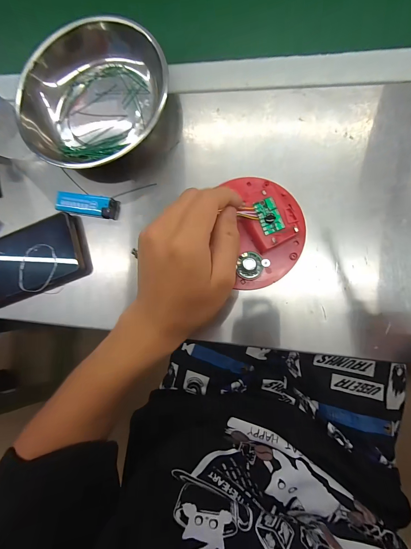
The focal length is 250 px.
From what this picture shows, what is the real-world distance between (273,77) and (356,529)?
0.53m

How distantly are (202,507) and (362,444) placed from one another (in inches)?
8.73

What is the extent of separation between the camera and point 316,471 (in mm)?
287

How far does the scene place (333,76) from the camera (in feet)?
0.97

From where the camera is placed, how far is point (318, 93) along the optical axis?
29.0 cm

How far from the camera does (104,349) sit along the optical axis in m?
0.24

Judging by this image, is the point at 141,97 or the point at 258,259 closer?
the point at 258,259

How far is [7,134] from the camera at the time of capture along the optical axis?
311 mm

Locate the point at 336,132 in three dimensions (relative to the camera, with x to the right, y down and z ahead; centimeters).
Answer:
(14.5, -15.6, 28.0)

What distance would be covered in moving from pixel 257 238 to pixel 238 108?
16.4 cm

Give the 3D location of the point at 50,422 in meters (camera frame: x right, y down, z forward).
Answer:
(-0.155, 0.147, 0.253)

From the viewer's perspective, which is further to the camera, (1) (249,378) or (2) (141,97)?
(1) (249,378)

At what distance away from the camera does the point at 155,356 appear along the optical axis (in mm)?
216

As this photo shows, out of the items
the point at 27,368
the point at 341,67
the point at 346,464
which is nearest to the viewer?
the point at 341,67

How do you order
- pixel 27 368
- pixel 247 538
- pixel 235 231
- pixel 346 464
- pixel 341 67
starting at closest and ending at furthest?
pixel 235 231, pixel 247 538, pixel 341 67, pixel 346 464, pixel 27 368

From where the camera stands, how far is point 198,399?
0.35 m

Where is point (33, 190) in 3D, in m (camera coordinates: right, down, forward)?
(-0.257, -0.126, 0.380)

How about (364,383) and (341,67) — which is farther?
(364,383)

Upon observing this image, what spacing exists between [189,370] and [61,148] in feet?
1.15

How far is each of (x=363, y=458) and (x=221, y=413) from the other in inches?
7.38

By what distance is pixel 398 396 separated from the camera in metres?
0.35

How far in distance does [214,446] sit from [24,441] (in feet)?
0.70

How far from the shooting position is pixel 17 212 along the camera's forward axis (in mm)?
366
